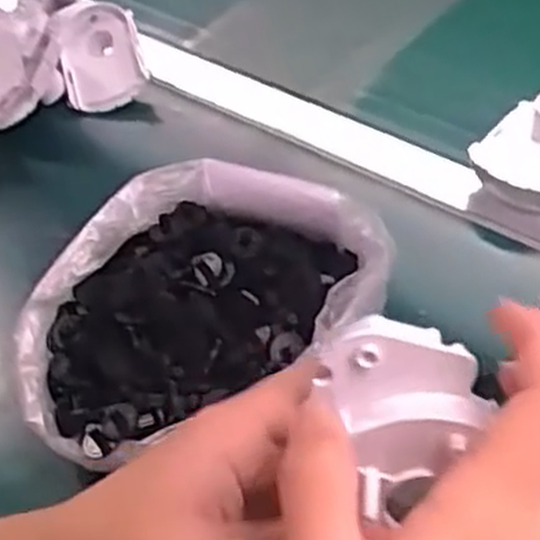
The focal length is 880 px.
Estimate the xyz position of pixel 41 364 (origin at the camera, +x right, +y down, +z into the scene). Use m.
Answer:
(-0.122, 0.051, 0.467)

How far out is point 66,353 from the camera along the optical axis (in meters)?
0.465

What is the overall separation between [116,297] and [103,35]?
0.961 feet

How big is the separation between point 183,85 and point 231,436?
0.472 meters

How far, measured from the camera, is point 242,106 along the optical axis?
2.177ft

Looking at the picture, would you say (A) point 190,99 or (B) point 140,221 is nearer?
(B) point 140,221

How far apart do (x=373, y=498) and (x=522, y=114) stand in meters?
0.383

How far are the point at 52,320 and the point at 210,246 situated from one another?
3.80 inches

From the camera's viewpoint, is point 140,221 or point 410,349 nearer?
point 410,349

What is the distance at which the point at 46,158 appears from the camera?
2.136ft

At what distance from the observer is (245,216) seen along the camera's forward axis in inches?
19.38

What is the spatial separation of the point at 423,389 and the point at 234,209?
265mm

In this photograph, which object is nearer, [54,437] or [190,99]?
[54,437]

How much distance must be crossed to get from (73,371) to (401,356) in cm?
26.4

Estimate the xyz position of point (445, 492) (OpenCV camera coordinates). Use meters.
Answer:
(0.043, 0.054, 0.212)

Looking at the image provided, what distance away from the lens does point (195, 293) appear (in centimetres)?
47.4

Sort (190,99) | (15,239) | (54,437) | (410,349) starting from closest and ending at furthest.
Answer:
(410,349) → (54,437) → (15,239) → (190,99)

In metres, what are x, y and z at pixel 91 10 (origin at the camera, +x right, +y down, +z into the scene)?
(-0.138, -0.200, 0.685)

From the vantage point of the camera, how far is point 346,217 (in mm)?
481

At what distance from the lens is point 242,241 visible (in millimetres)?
489

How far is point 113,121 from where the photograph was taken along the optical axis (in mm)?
671

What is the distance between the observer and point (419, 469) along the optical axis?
0.242 m

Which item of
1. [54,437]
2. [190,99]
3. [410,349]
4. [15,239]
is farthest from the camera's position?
[190,99]
